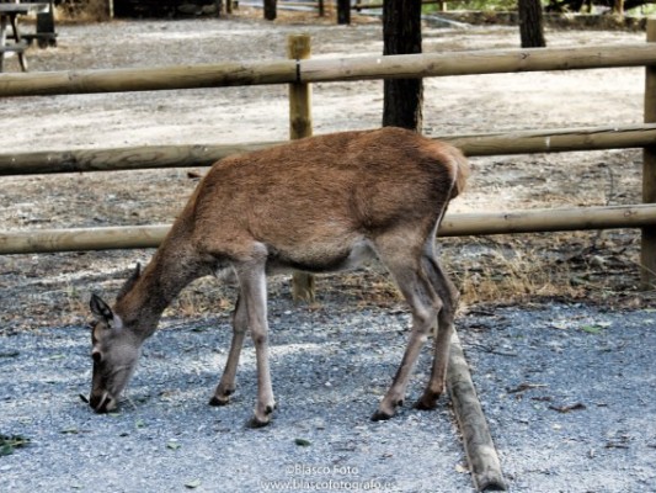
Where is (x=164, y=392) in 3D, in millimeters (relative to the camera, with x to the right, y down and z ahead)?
(-797, 710, 6118)

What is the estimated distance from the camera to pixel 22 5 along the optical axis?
56.3 feet

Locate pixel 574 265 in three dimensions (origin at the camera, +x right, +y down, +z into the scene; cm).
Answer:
(156, 12, 794)

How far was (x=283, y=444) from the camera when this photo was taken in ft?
17.6

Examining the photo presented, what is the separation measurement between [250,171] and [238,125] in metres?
7.38

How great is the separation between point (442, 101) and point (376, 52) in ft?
13.8

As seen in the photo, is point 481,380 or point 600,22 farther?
point 600,22

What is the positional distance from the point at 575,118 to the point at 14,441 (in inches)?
338

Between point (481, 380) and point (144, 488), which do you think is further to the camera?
point (481, 380)

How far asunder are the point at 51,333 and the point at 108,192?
11.3 feet

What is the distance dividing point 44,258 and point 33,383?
8.33 feet

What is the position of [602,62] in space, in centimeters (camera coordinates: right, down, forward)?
(156, -104, 713)

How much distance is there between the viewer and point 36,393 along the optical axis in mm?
6180

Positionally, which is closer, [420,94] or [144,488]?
[144,488]

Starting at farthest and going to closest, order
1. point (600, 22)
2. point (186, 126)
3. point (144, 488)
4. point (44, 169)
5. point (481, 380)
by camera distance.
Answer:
point (600, 22)
point (186, 126)
point (44, 169)
point (481, 380)
point (144, 488)

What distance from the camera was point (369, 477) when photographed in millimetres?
4937

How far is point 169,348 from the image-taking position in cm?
681

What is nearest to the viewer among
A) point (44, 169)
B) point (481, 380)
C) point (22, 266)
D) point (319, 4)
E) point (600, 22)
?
point (481, 380)

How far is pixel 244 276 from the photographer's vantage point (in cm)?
567

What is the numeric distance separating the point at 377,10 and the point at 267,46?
7927mm

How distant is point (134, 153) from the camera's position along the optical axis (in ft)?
23.3

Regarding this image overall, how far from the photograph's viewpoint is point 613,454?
5.10 meters

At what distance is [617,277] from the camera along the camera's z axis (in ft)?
25.3
